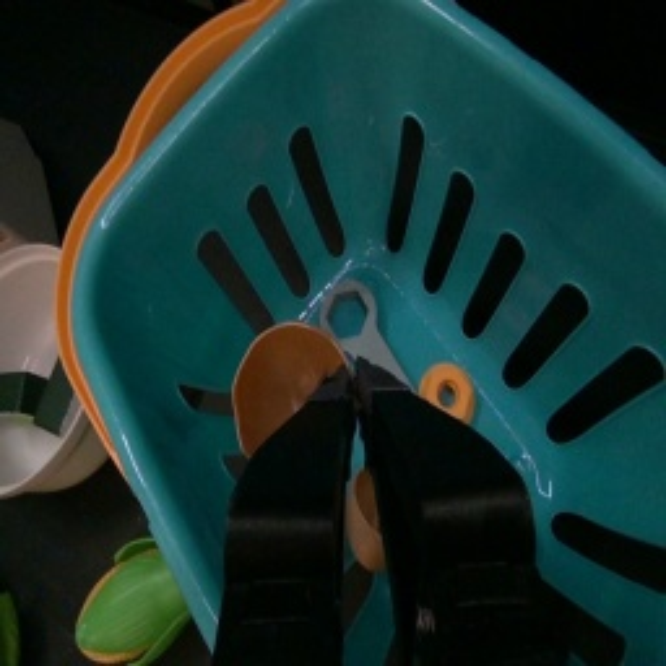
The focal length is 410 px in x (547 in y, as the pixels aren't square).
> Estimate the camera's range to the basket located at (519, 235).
It's about 0.192 m away.
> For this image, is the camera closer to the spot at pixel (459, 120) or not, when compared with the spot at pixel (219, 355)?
yes
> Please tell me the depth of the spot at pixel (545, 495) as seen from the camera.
About 0.240 m.
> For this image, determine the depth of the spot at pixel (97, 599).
Looks like 0.222 m.
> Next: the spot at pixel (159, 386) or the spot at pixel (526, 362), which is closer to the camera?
I'd say the spot at pixel (159, 386).
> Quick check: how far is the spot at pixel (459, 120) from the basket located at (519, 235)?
I'd say 0.049 m.
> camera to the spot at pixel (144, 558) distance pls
Looks like 0.234 m.
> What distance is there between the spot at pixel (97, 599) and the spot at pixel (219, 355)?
Estimated: 0.120 m.
